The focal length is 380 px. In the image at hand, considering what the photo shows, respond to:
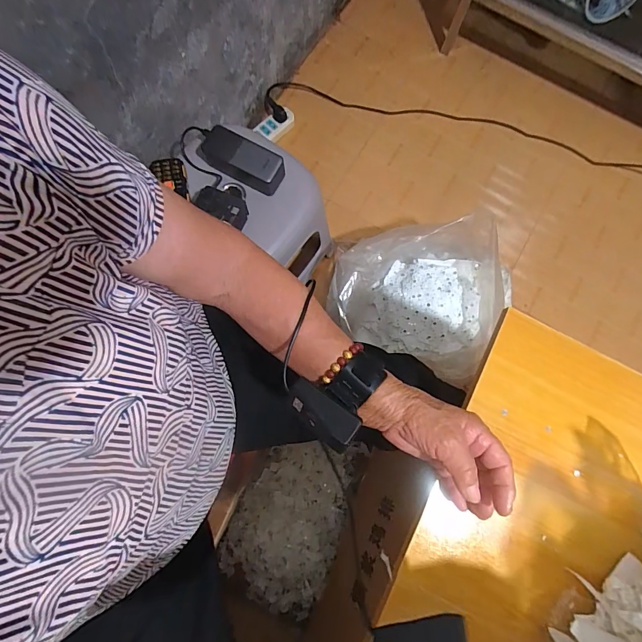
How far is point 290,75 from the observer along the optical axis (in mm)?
944

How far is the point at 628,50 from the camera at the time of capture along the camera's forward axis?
0.865m

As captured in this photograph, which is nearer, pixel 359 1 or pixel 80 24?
pixel 80 24

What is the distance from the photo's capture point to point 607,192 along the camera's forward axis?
3.065ft

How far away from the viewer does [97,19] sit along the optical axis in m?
0.484

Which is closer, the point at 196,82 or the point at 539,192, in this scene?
the point at 196,82

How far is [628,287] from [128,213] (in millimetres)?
1097

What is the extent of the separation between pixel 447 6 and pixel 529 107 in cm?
37.6

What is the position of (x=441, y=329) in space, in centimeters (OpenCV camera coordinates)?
(22.7, 1.6, 70.7)

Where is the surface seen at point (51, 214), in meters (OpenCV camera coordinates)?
(-0.138, -0.055, 0.192)

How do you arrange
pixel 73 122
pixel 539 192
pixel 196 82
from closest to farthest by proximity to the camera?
1. pixel 73 122
2. pixel 196 82
3. pixel 539 192

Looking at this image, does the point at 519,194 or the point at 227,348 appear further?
the point at 519,194

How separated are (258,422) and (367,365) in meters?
0.209

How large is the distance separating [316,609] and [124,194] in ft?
2.716

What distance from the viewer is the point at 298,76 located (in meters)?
0.956

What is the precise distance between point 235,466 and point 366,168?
76.6 cm

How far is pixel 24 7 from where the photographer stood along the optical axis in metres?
0.409

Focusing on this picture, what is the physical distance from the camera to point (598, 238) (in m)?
0.925

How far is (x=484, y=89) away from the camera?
37.83 inches

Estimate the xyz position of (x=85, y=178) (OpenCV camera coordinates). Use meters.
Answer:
(-0.135, -0.082, 0.215)

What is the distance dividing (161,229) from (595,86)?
1183 millimetres

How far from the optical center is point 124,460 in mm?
268

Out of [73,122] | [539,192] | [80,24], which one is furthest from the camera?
[539,192]
